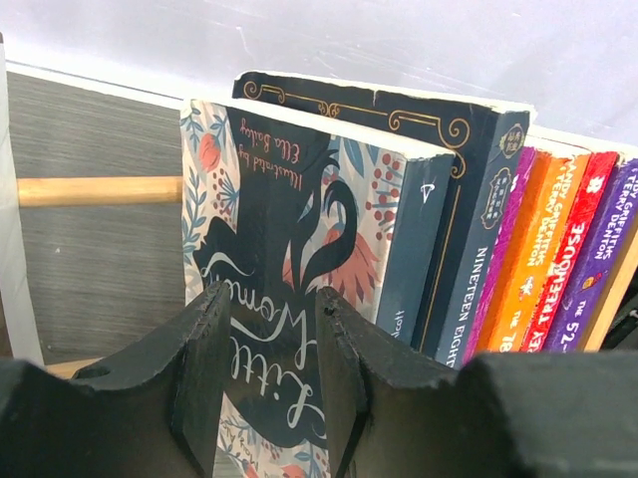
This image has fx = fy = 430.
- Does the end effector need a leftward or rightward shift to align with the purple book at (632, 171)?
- Right.
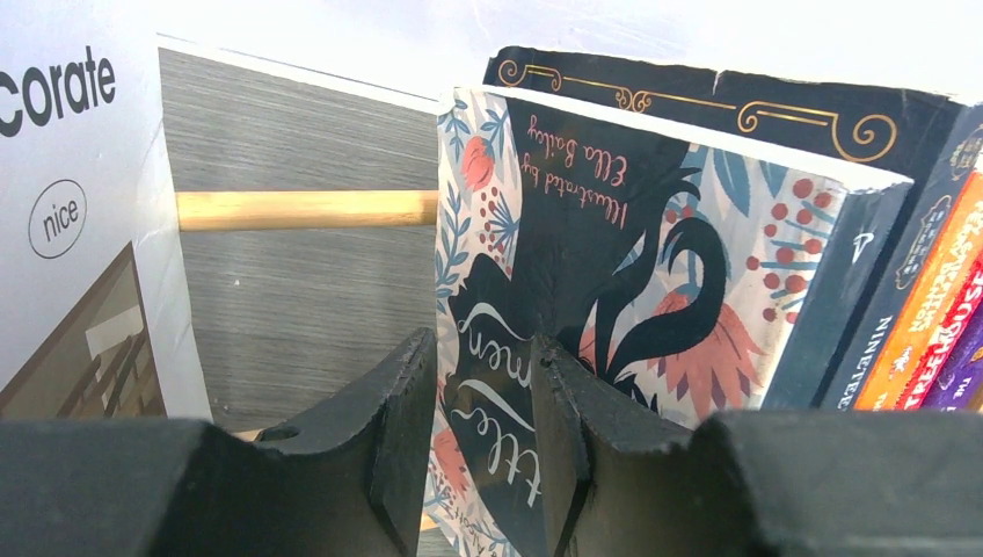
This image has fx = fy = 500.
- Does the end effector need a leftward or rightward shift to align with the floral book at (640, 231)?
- Right.
